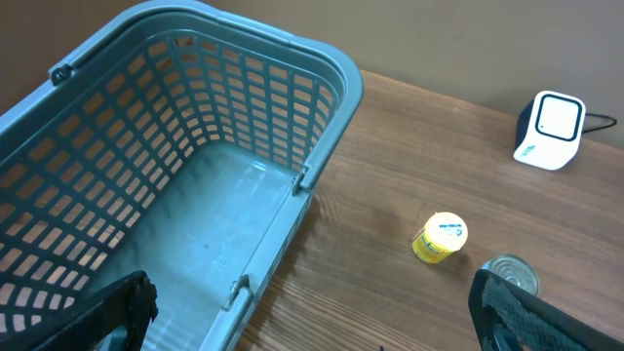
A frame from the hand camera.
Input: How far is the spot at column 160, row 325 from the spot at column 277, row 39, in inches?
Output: 16.1
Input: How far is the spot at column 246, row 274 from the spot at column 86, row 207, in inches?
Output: 11.7
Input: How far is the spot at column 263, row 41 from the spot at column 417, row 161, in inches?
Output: 15.1
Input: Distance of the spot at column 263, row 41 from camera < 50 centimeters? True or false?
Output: true
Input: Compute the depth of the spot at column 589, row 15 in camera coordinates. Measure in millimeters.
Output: 499
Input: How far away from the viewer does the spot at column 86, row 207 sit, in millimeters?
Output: 401
